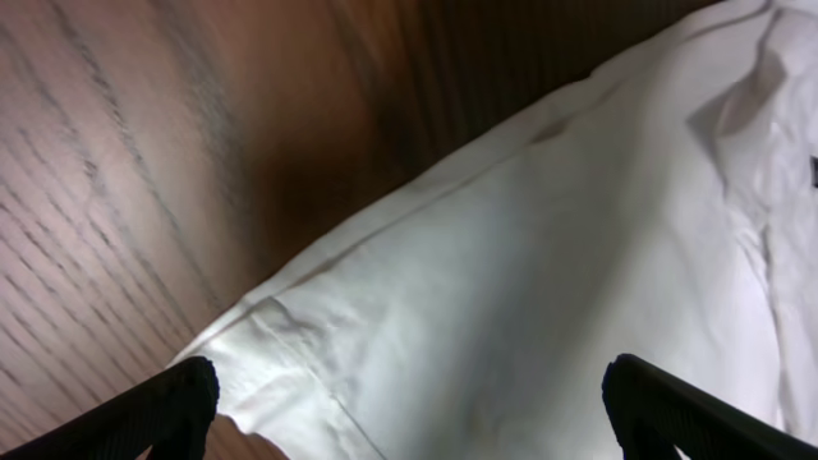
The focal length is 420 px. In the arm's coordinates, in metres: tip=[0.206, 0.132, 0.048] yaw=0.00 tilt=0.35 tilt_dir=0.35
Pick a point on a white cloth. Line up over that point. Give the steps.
White cloth: at (594, 240)
Where the gripper would land: (354, 269)
Error right in the image ≈ 0.106 m
Error up in the image ≈ 0.000 m
Image right, in the arm's axes = (cos(yaw), sin(yaw)) = (cos(0.00), sin(0.00)) = (1.000, 0.000)
Image up, in the arm's axes = (-sin(yaw), cos(yaw)) = (0.000, 1.000)
Move = error right × image right + error up × image up = 0.106 × (1.000, 0.000) + 0.000 × (0.000, 1.000) = (0.106, 0.000) m
Goal = tip + move = (0.206, 0.132) + (0.106, 0.000) = (0.312, 0.132) m
Distance to move = √(0.106² + 0.000²) = 0.106 m
Lined up before the move (within 0.02 m)? 0.106 ≥ 0.02, so no
